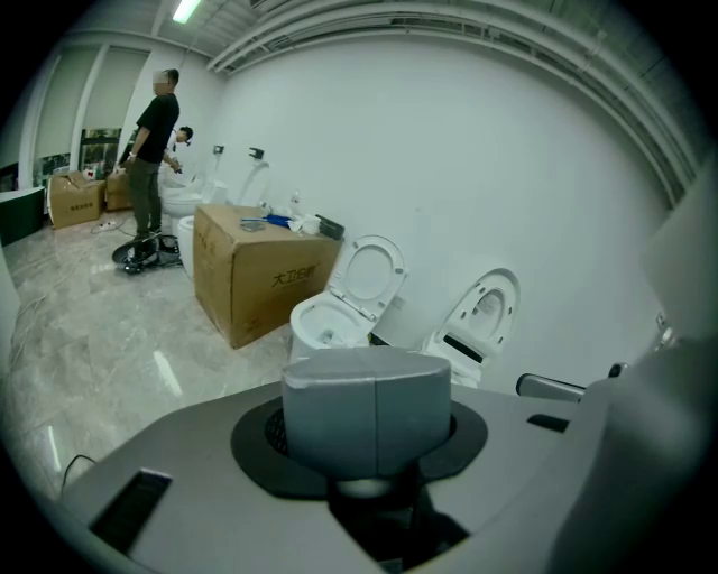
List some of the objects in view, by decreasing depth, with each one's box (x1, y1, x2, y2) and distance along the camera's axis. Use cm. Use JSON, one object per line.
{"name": "white tissue", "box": [288, 215, 320, 234], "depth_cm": 100.8}
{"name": "blue tool", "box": [241, 214, 291, 229], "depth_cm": 94.5}
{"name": "white toilet", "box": [289, 235, 407, 363], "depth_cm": 90.9}
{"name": "white toilet seat", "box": [329, 235, 406, 322], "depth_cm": 90.7}
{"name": "white toilet", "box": [422, 268, 519, 388], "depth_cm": 87.5}
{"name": "large cardboard box", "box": [193, 205, 341, 349], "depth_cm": 69.8}

